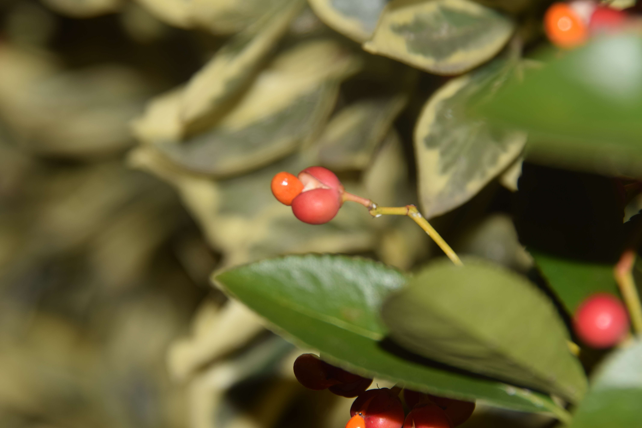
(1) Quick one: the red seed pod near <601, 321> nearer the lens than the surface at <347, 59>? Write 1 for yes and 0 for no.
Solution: 1
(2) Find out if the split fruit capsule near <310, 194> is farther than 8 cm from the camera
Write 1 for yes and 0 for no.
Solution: 1
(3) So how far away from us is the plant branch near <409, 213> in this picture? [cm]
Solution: The plant branch near <409, 213> sits about 12.1 cm away.
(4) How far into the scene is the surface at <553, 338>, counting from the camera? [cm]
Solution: 10.5 cm from the camera.
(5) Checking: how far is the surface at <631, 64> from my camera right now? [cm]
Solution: I'd estimate 8.3 cm.
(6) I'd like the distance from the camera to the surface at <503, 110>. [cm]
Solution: Close to 8.2 cm.
